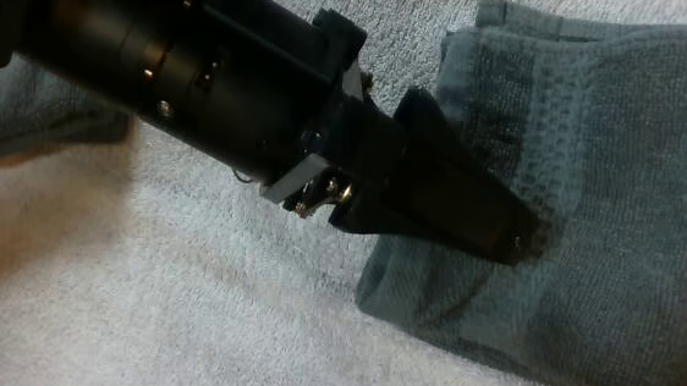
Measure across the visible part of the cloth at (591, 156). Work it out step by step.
Real span ≈ 15.5 cm
Edge pixels: (516, 370), (637, 27)
Span in the image = √((637 - 516)² + (370 - 27)²) = 364 px
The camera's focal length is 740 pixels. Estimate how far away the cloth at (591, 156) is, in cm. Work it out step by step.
Distance from the camera = focal length × real span / span in the image = 740 × 15.5 / 364 = 31.5 cm
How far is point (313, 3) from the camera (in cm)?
40.5
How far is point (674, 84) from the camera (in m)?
0.306
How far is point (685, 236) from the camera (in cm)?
29.2
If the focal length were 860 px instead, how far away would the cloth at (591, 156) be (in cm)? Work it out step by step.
Distance from the camera = focal length × real span / span in the image = 860 × 15.5 / 364 = 36.6 cm
